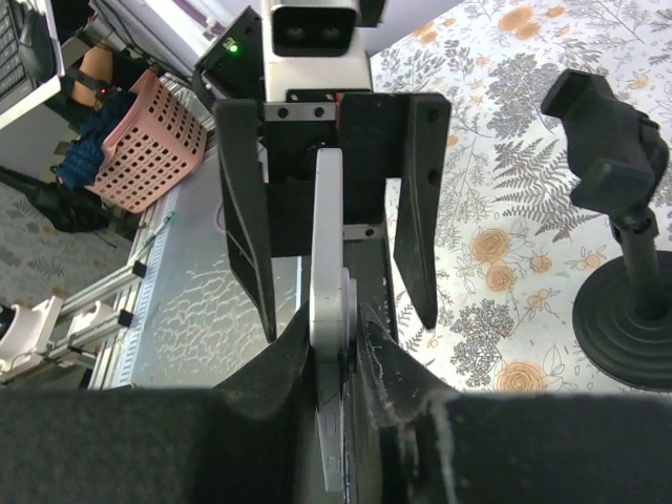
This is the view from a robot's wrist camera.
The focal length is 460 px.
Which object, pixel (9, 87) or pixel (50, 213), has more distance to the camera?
Pixel (50, 213).
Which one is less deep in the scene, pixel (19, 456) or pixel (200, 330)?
Pixel (19, 456).
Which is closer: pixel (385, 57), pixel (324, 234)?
Pixel (324, 234).
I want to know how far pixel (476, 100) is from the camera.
58.8 centimeters.
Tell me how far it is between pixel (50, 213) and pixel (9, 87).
161.3 centimeters.
